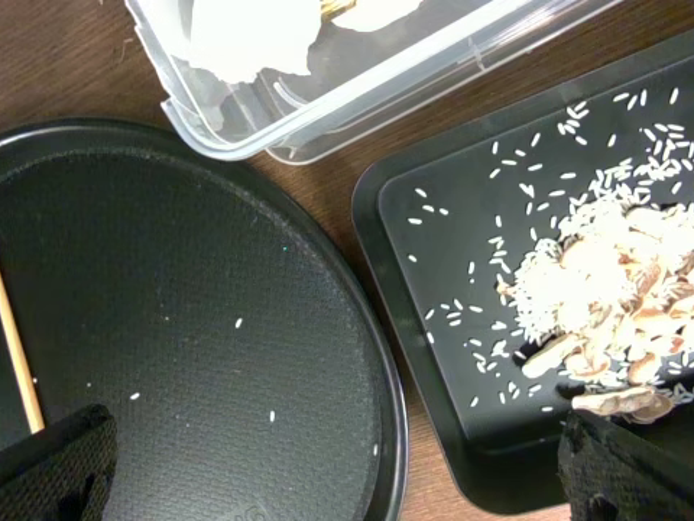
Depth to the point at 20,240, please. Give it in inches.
Roughly 11.4 in from the viewpoint.
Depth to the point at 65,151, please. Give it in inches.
Roughly 10.8 in from the viewpoint.
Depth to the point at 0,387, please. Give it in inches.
Roughly 12.2 in from the viewpoint.
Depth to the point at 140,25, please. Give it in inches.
Roughly 6.7 in from the viewpoint.
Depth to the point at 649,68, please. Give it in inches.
Roughly 8.9 in from the viewpoint.
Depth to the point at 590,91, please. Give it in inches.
Roughly 9.1 in from the viewpoint.
